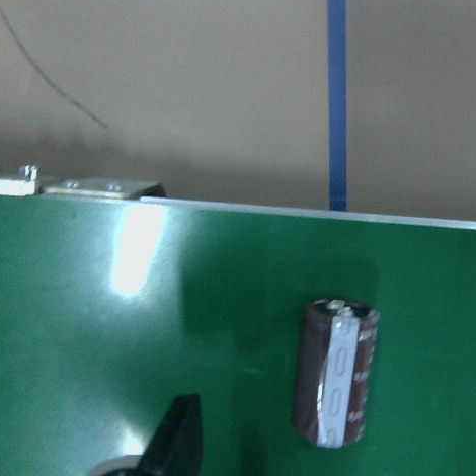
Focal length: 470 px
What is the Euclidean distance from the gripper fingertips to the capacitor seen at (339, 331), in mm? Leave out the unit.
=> 31
